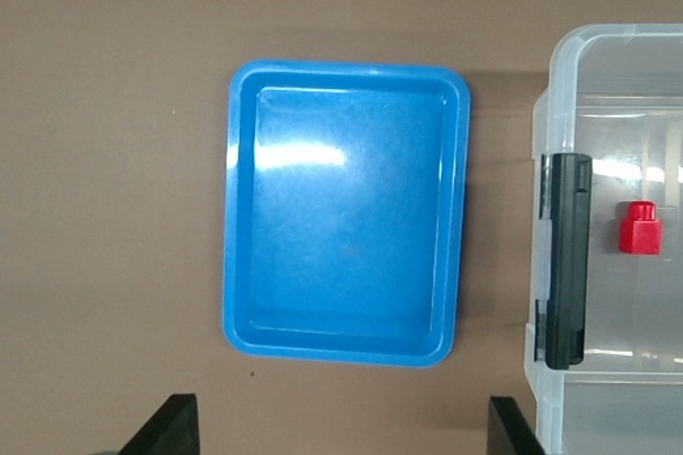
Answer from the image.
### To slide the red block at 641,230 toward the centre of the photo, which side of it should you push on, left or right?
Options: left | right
right

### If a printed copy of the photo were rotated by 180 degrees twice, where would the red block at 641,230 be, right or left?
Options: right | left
right

